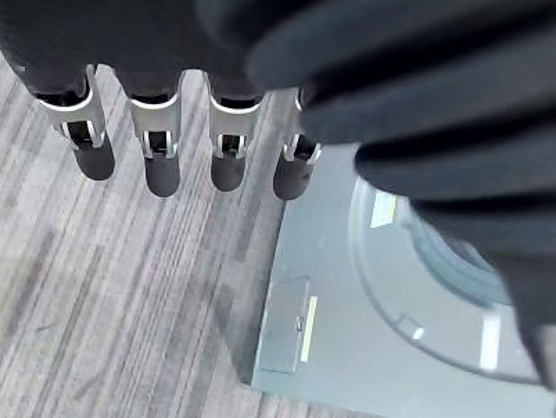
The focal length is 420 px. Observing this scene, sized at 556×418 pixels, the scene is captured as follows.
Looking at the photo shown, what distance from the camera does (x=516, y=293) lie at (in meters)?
0.08

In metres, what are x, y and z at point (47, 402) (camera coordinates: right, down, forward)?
(-0.293, 0.245, 0.494)

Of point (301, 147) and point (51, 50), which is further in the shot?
point (301, 147)

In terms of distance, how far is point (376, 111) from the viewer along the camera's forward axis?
6.5 cm

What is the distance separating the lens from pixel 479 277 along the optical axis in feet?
1.25

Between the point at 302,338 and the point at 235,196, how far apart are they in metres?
0.24

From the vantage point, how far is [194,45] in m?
0.08

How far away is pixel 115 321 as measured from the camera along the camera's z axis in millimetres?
551

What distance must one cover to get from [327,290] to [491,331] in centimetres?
22.9

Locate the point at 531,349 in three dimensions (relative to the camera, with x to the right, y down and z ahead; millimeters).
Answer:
(54, 30, 93)

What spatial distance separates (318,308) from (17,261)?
0.40m

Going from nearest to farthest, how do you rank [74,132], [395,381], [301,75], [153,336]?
[301,75]
[74,132]
[395,381]
[153,336]

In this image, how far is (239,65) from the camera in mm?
89

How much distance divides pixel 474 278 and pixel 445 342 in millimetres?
63

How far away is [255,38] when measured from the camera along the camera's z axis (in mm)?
69

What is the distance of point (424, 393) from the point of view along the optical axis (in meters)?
0.39

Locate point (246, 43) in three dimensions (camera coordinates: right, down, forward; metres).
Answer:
(-0.005, -0.027, 0.071)

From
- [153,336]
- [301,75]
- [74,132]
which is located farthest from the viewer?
[153,336]

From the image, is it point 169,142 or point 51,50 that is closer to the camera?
point 51,50

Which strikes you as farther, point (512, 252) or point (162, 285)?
point (162, 285)

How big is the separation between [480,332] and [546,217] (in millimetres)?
341

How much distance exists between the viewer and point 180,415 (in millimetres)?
575

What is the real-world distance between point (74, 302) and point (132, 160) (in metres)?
0.21
